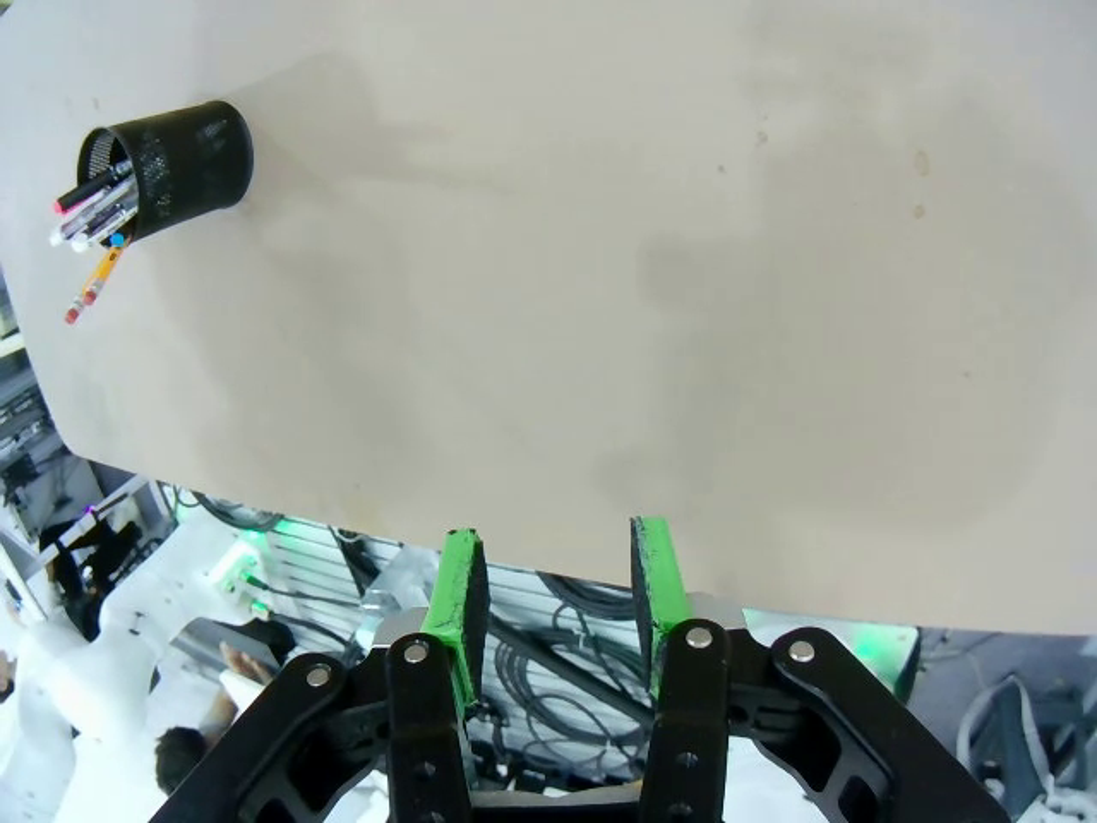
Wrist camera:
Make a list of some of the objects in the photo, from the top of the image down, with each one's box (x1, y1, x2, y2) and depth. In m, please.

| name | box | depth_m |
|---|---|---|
| black mesh pen holder | [77, 101, 254, 242] | 0.296 |
| black marker | [53, 159, 132, 214] | 0.292 |

